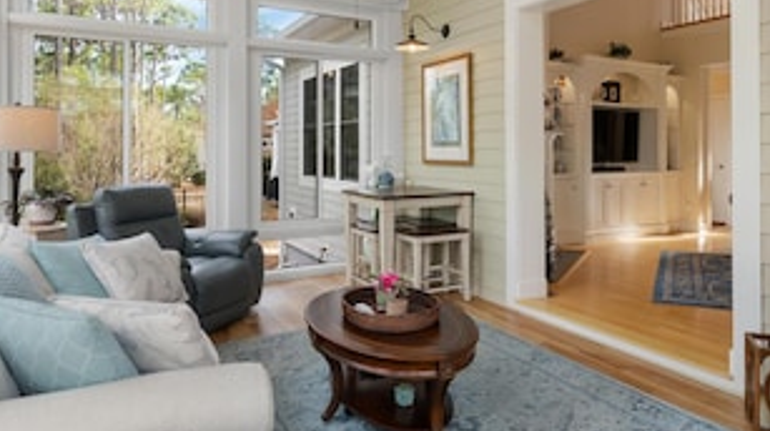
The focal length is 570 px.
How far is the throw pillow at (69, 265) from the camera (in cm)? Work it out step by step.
Edges: (30, 244), (110, 294)
Physical size ≈ 39.1 cm
Size in the image = √((110 - 30)² + (294 - 244)²) = 94 px
Depth = focal length · physical size / size in the image = 570 · 39.1 / 94 = 237.1 cm
